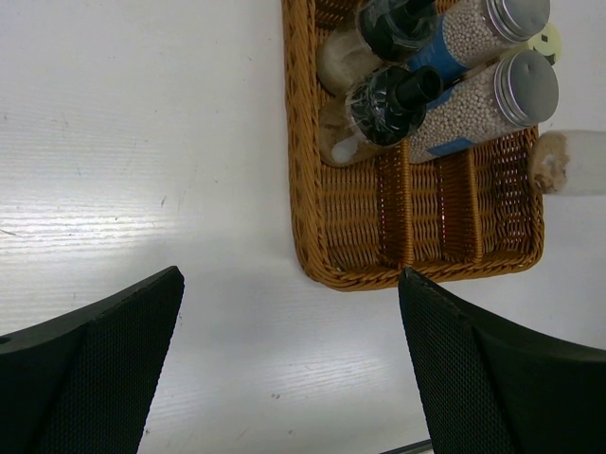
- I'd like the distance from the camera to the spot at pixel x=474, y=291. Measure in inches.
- Maybe 18.2 in.
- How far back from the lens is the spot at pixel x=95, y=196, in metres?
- Roughly 0.304 m from the viewpoint.
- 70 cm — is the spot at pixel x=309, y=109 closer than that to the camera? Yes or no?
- Yes.
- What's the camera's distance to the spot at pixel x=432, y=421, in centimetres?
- Somewhere near 10.7 cm.
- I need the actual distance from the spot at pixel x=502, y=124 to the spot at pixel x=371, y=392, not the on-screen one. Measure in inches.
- I'd say 11.5 in.
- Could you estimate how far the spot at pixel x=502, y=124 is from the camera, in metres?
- Its depth is about 0.300 m.
